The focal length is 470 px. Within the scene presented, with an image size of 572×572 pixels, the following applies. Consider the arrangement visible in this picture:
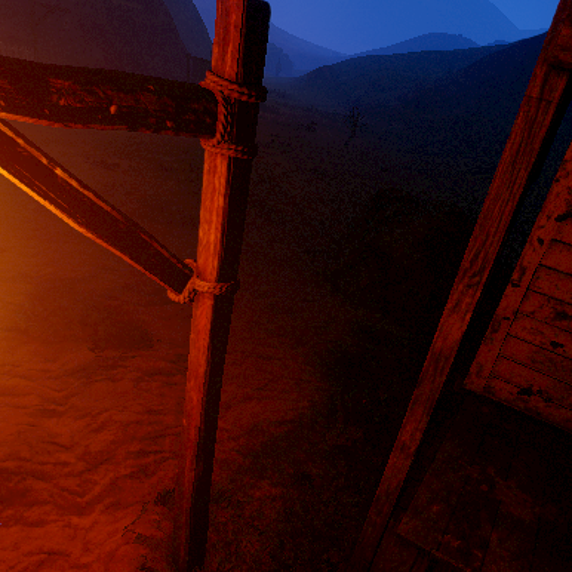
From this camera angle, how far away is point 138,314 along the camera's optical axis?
254 inches

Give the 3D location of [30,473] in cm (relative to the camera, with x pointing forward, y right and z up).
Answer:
(387, -205, -154)

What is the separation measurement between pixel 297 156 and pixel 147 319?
14.4 meters

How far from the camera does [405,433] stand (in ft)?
8.41

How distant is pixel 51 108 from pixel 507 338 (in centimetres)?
363

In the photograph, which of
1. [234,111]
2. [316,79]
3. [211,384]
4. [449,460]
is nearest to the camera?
[234,111]

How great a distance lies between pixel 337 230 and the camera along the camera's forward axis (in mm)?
11744

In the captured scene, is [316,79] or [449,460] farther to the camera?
[316,79]

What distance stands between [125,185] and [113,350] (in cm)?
703

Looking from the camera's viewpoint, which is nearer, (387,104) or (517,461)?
(517,461)

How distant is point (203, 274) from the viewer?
2.32m

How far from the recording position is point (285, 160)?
59.7ft

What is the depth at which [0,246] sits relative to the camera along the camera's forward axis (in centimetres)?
749

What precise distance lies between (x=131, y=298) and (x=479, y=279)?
218 inches

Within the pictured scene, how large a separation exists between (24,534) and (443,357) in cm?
318

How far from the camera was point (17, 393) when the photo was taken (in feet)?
15.5

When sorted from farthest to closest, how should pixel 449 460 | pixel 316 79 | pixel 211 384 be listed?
pixel 316 79 → pixel 449 460 → pixel 211 384

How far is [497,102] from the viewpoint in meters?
37.1

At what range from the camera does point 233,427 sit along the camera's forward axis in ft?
15.4

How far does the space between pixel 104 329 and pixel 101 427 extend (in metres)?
1.66

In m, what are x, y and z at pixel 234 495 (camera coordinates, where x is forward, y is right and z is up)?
(3.90, -0.43, -1.80)

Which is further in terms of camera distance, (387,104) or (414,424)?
(387,104)

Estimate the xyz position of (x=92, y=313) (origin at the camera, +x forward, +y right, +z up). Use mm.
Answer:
(6063, -2338, -382)
